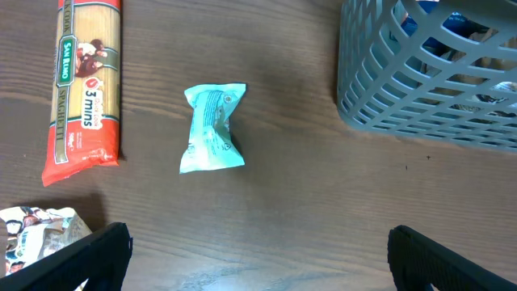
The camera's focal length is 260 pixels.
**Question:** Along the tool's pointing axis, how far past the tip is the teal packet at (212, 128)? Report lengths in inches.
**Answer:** Roughly 8.7 in

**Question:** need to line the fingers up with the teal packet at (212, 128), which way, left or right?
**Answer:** Left

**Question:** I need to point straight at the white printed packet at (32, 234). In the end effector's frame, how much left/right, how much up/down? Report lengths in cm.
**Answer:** Left by 25.9 cm / down by 14.9 cm

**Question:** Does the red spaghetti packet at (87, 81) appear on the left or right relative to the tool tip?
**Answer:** Left

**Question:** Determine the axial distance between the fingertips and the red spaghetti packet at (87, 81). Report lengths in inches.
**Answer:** Roughly 10.9 in

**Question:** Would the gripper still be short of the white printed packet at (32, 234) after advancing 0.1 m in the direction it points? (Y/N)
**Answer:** Y

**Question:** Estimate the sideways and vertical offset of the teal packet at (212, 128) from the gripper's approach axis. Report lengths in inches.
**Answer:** Left by 2.3 in / down by 1.9 in

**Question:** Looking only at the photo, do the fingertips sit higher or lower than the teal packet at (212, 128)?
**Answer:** Lower

